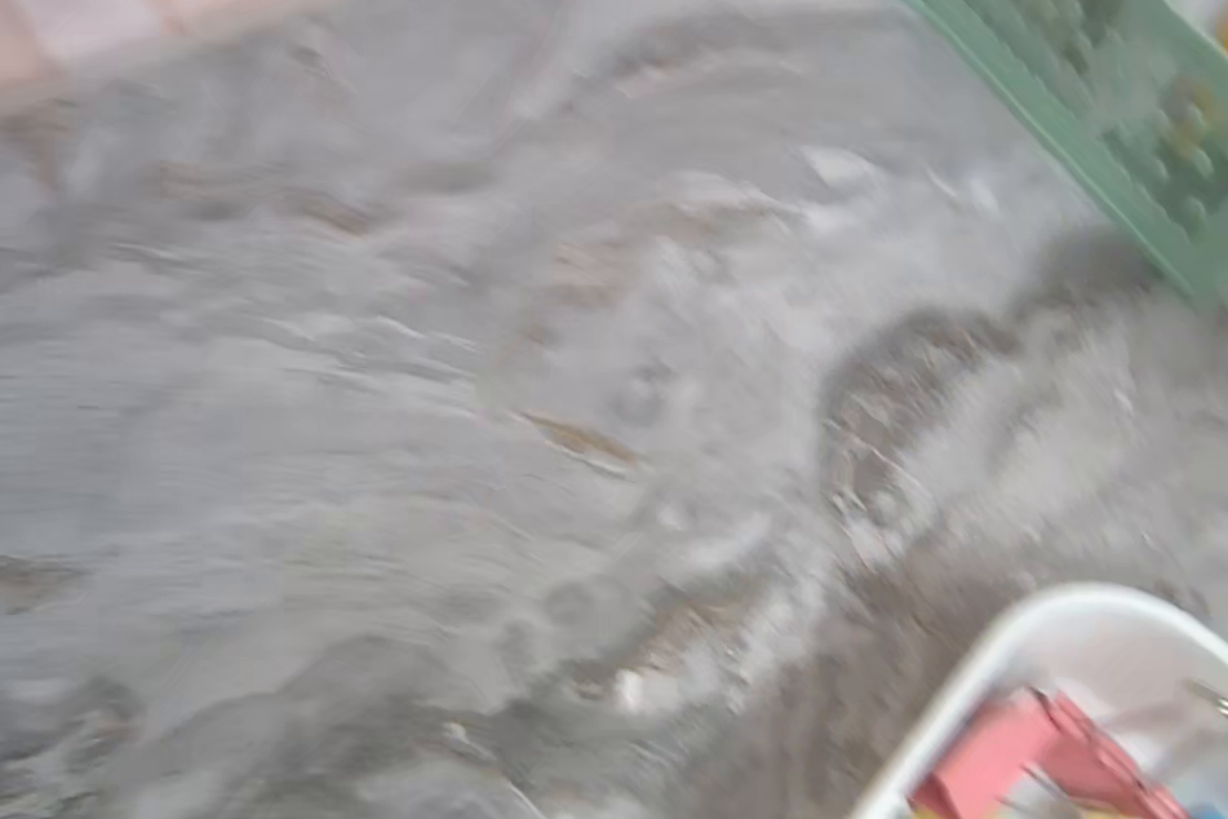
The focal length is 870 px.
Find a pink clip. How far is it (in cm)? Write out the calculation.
Position in the image: (1011, 734)
Opposite edges: (941, 816), (1041, 701)
Size in pixels = sqrt((1041 - 941)**2 + (816 - 701)**2) = 152 px
Physical size ~ 5.0 cm
Distance from the camera = focal length * physical size / size in pixels = 870 * 5.0 / 152 = 28.6 cm
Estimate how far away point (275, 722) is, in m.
0.30
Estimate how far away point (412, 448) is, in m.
0.34
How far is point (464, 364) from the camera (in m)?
0.36
